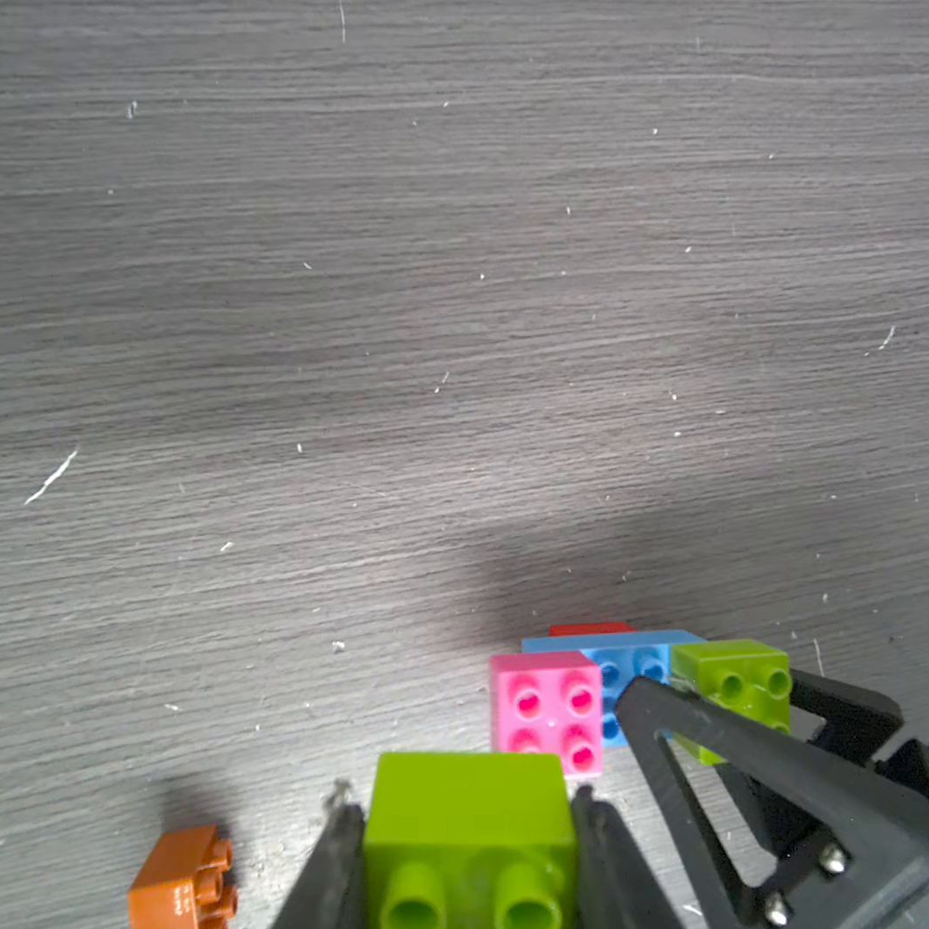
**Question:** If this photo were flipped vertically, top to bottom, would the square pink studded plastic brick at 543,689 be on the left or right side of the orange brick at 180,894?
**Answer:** Right

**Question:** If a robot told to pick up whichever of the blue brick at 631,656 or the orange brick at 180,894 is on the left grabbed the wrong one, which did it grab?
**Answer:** The blue brick

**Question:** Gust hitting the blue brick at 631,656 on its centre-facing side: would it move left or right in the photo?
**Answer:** Right

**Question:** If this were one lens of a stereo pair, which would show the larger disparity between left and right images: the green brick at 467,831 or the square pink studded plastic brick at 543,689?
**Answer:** The green brick

